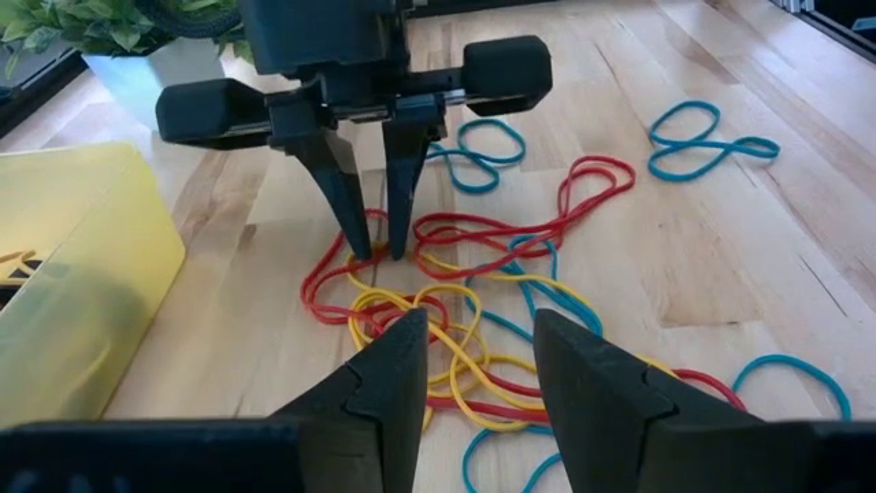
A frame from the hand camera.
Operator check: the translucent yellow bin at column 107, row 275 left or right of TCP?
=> left
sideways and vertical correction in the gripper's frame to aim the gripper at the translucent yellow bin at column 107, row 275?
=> left by 0.161 m / down by 0.023 m
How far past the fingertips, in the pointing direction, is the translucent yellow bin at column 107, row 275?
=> about 0.085 m
